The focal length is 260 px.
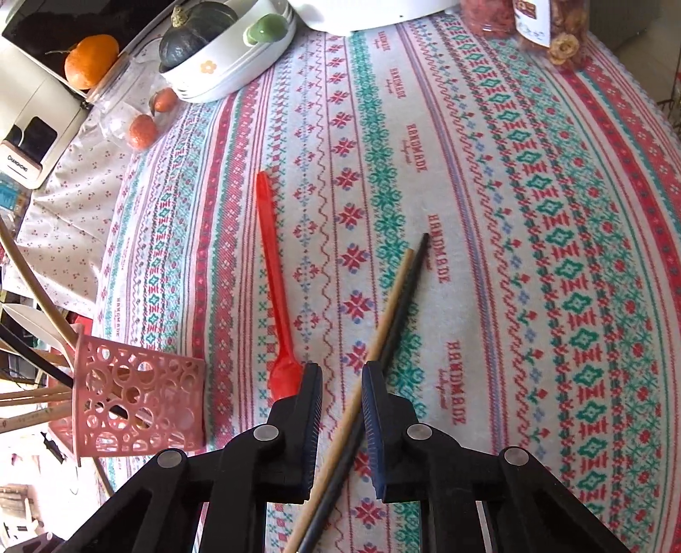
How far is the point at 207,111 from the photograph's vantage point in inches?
12.22

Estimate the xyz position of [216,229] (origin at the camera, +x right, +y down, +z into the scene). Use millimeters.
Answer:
(-102, -46, 239)

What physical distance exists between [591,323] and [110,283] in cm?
43.3

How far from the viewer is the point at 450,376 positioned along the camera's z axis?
142 millimetres

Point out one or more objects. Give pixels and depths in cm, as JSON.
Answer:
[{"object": "wooden chopstick", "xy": [392, 306], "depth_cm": 16.0}]

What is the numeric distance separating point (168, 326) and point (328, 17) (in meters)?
0.325

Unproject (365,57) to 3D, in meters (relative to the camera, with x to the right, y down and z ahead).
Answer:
(0.021, -0.208, 0.230)

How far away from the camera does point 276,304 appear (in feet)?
0.639

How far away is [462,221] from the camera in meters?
0.161

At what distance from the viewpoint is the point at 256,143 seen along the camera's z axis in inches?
9.82

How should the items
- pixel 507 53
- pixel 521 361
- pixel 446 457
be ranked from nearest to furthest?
pixel 446 457
pixel 521 361
pixel 507 53

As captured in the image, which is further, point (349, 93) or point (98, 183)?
point (98, 183)

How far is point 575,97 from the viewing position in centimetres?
14.5

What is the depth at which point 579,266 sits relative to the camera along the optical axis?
0.417ft

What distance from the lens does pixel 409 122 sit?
19.2 cm

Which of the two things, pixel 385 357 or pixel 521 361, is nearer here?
pixel 521 361

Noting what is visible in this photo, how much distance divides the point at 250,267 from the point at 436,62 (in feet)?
0.716

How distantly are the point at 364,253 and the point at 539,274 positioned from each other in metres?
0.097
